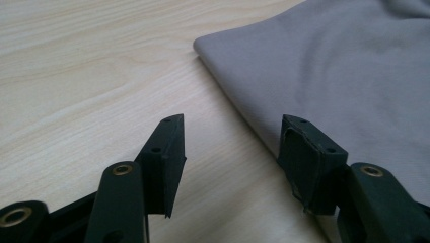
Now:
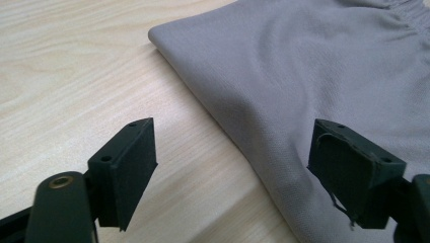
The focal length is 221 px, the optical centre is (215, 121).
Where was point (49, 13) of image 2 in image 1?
[142, 12]
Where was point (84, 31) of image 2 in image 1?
[174, 28]
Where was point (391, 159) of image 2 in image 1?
on the gripper
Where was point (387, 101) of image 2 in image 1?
out of view
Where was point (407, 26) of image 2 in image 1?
out of view
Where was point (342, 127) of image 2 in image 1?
on the gripper
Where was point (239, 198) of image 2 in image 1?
hidden
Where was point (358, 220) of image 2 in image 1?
on the gripper
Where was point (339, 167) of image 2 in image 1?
on the gripper
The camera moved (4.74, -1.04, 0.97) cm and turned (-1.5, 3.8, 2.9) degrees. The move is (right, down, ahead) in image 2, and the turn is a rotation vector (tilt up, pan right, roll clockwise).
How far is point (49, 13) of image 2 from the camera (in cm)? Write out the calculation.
Same point in image 1: (142, 12)
Lens distortion: small
Without the rotation = (142, 12) rotated by (1.5, -3.8, -2.9) degrees = (118, 6)
Shift in x = 118 - 49 = 69 px
Pixels from centre = 118 - 215 = -97 px
Depth = (focal length * move right - pixels from centre * move ahead) / shift = (221 * 4.74 - (-97) * 0.97) / 69 = (1047.54 - (-94.09)) / 69 = 1141.63 / 69 = 16.5 cm
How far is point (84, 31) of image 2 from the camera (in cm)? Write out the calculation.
Same point in image 1: (174, 28)
Lens distortion: small
Without the rotation = (174, 28) rotated by (1.5, -3.8, -2.9) degrees = (153, 22)
Shift in x = 153 - 84 = 69 px
Pixels from centre = 153 - 215 = -62 px
Depth = (focal length * move right - pixels from centre * move ahead) / shift = (221 * 4.74 - (-62) * 0.97) / 69 = (1047.54 - (-60.14)) / 69 = 1107.68 / 69 = 16.1 cm
